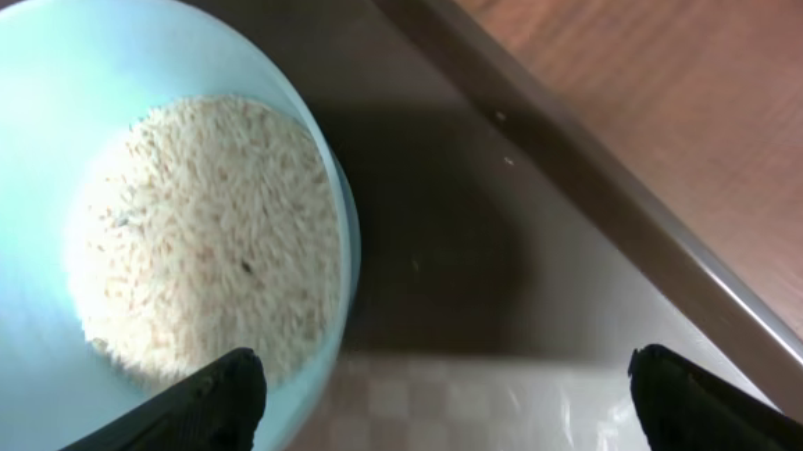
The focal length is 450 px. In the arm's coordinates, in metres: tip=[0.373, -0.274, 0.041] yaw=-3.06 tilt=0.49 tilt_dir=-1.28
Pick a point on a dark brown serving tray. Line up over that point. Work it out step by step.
Dark brown serving tray: pixel (482, 176)
Going straight down, the gripper lands at: (455, 326)
Gap right in the image ≈ 0.008 m
Gap up in the image ≈ 0.046 m
Image right, in the arm's axes = (cos(yaw), sin(yaw)) = (cos(-3.06), sin(-3.06)) = (-0.997, -0.082)
Image up, in the arm's axes = (-sin(yaw), cos(yaw)) = (0.082, -0.997)
Move = gap right · image right + gap up · image up = 0.008 · (-0.997, -0.082) + 0.046 · (0.082, -0.997) = (-0.004, -0.047) m
New position = tip + move = (0.373, -0.274) + (-0.004, -0.047) = (0.369, -0.321) m
Distance to move = √((-0.004)² + (-0.047)²) = 0.047 m
Lined up before the move (within 0.02 m)? 0.047 ≥ 0.02, so no
